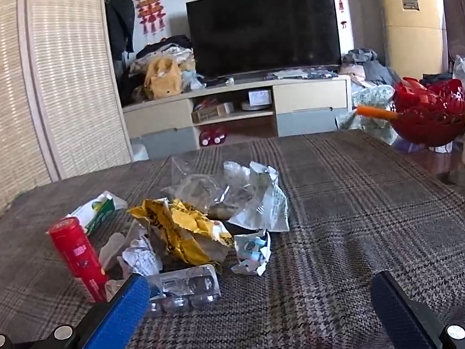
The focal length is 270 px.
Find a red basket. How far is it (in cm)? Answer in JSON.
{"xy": [431, 109], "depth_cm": 43.9}
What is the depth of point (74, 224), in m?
0.201
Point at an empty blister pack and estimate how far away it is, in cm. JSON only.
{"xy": [184, 288], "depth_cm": 22.6}
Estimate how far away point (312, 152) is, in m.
0.524
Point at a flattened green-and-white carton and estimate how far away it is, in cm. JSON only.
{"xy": [97, 210], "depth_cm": 35.9}
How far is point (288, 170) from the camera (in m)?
0.461
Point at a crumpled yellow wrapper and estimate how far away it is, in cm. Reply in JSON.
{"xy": [184, 228], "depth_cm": 23.4}
